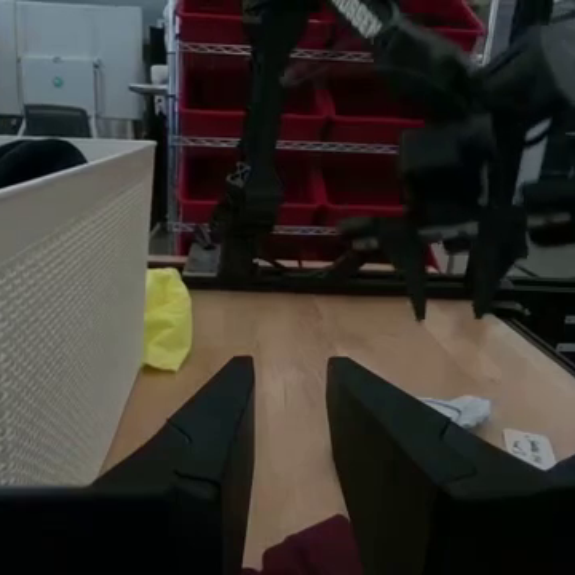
the maroon garment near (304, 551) relative offset (hand frame): 0.02 metres to the right, 0.19 metres down and 0.13 metres forward
